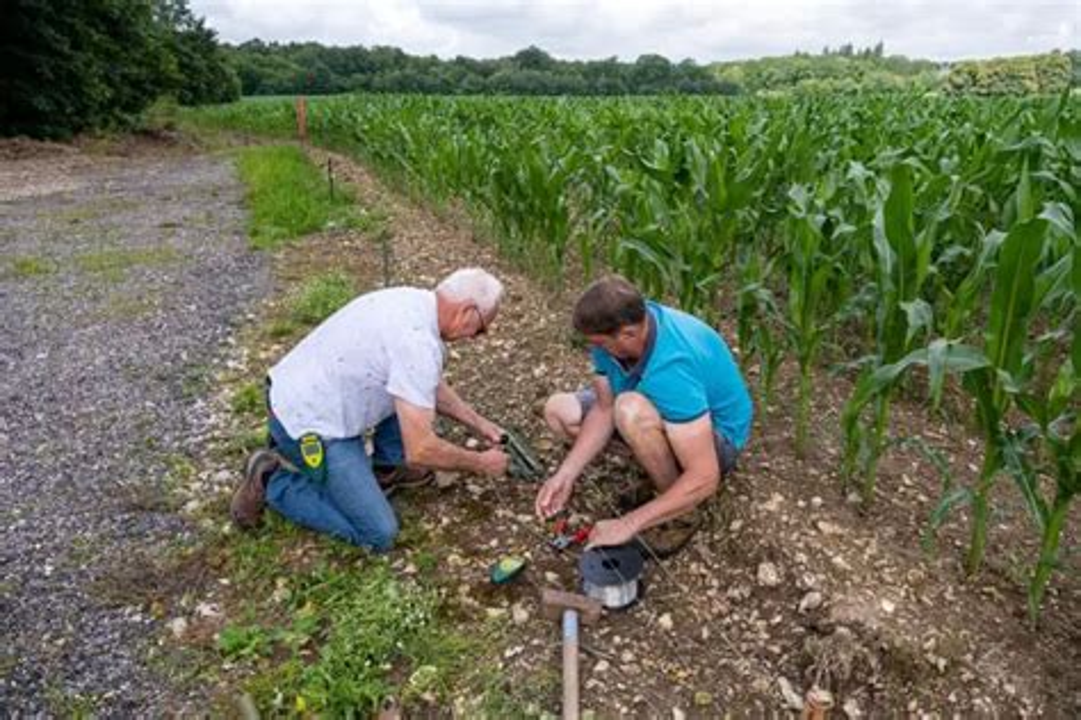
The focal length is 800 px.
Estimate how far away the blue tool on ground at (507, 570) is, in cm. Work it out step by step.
Edges: (490, 581), (523, 558)
True size ≈ 14.6 cm
Apparent size = √((523 − 490)² + (581 − 558)²) = 40 px
Depth = focal length × true size / apparent size = 800 × 14.6 / 40 = 292.0 cm
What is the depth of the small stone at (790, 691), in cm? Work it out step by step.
Edges: (777, 677), (801, 709)
True size ≈ 12.2 cm
Apparent size = √((801 − 777)² + (709 − 677)²) = 40 px
Depth = focal length × true size / apparent size = 800 × 12.2 / 40 = 244.0 cm
